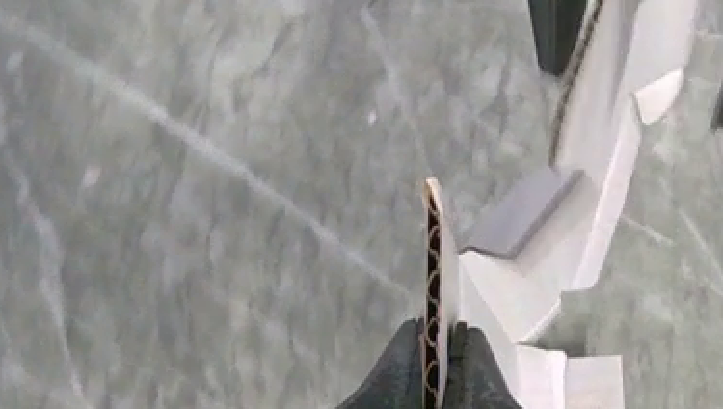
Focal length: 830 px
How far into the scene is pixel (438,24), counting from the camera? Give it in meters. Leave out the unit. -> 0.349
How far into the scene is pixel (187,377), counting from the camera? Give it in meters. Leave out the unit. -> 0.314
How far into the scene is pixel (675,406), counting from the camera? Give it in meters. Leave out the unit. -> 0.313
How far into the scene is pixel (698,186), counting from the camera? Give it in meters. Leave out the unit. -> 0.335
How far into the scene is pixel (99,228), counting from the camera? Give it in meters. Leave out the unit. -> 0.326
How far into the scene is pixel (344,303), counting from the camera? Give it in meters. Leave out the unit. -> 0.321
